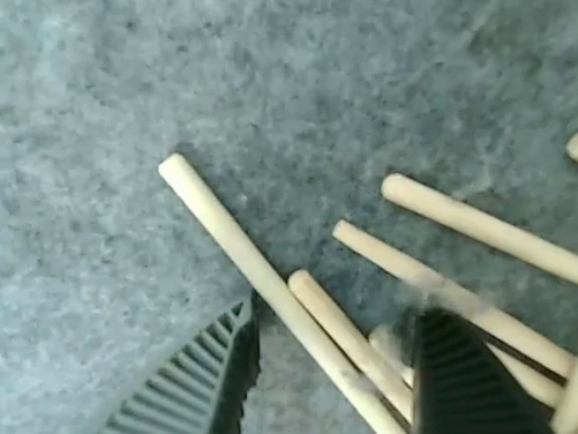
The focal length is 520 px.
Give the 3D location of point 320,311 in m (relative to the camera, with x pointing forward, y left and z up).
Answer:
(0.116, -0.007, -0.021)

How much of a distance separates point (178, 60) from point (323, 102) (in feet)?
0.094

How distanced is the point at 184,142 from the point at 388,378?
7.1 centimetres

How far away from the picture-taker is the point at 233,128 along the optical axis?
104 mm

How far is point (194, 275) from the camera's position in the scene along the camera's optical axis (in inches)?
4.58

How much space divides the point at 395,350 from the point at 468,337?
0.019 metres

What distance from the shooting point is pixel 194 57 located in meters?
0.100

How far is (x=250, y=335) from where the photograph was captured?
114mm

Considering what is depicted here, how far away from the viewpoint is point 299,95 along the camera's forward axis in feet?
0.333

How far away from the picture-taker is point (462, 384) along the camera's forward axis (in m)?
0.094

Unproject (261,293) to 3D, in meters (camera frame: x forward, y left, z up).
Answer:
(0.115, 0.006, -0.017)

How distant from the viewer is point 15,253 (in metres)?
0.115

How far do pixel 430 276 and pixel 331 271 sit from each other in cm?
2.2

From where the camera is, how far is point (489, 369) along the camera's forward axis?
0.097 m

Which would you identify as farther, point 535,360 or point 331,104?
point 535,360

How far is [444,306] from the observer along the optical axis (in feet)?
0.387

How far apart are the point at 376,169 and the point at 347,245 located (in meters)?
0.018

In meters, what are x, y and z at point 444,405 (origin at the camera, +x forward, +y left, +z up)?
(0.089, -0.027, -0.032)

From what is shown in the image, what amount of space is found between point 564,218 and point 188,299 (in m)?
0.084

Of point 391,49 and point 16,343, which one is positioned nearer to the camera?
point 391,49
